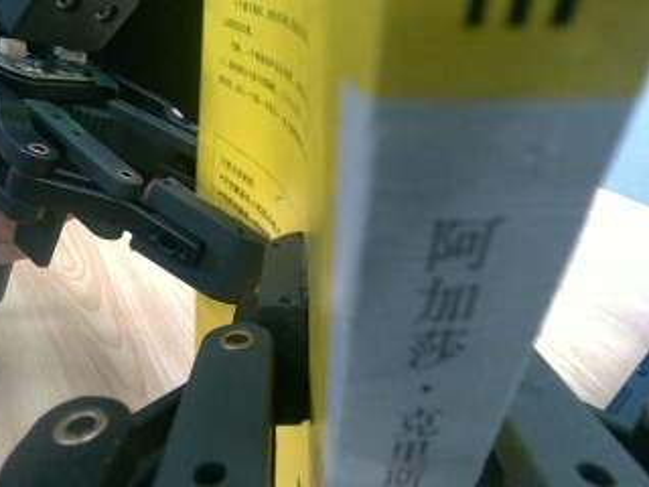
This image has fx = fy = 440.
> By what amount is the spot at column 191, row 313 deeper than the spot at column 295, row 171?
16.4 cm
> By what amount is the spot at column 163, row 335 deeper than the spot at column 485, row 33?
24.0 cm
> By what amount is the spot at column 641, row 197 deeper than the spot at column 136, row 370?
136.2 cm
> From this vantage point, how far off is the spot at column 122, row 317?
27.7 cm
